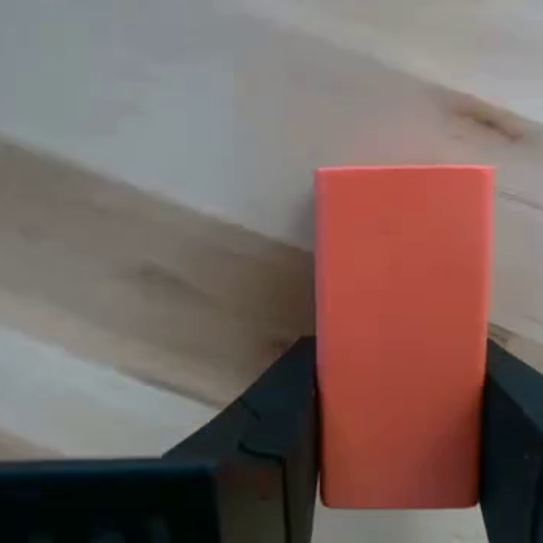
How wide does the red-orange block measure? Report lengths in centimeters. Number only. 2.7
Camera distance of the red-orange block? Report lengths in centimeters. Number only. 7.9
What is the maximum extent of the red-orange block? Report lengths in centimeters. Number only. 5.8
